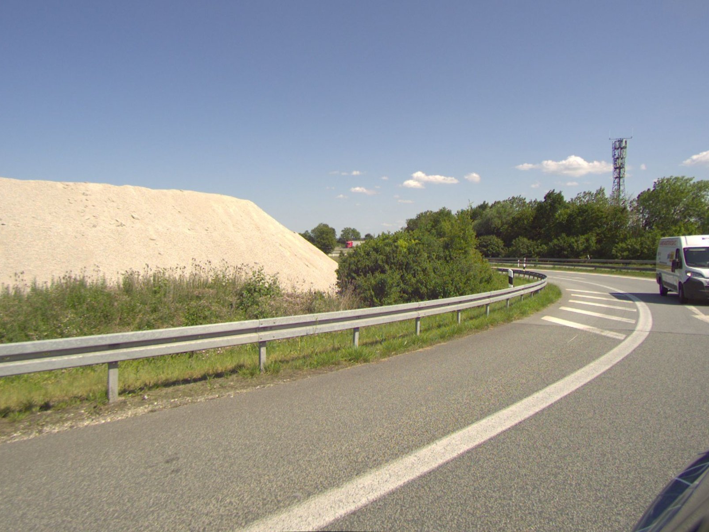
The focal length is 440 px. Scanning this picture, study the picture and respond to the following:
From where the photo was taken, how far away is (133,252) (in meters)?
28.0

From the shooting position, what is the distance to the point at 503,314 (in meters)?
12.3

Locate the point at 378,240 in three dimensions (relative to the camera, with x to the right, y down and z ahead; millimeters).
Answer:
(1586, -1646, 29773)

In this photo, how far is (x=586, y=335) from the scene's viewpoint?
30.8 ft

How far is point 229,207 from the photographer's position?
38299 millimetres

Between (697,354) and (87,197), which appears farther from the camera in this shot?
(87,197)

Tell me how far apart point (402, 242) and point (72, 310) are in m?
16.0

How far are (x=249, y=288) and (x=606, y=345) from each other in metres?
12.3

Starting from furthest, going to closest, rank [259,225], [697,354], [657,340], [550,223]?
[550,223], [259,225], [657,340], [697,354]

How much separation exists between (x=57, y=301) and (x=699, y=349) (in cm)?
1650

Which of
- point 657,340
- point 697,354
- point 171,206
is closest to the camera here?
point 697,354

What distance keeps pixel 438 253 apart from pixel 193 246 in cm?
1839

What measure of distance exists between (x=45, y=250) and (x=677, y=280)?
1252 inches

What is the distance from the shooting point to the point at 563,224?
76.6 meters

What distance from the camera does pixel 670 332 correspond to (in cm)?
977

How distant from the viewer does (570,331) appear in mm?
9892

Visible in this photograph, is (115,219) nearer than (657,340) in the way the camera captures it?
No

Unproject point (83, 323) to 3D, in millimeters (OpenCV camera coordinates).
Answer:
(-8077, 1651, 12724)

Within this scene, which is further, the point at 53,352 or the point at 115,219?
the point at 115,219

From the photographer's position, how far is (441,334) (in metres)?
9.31

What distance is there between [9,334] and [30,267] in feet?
49.1

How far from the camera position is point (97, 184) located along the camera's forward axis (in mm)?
32435

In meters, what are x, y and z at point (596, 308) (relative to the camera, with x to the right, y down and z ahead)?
(7.89, 1.33, 14.81)
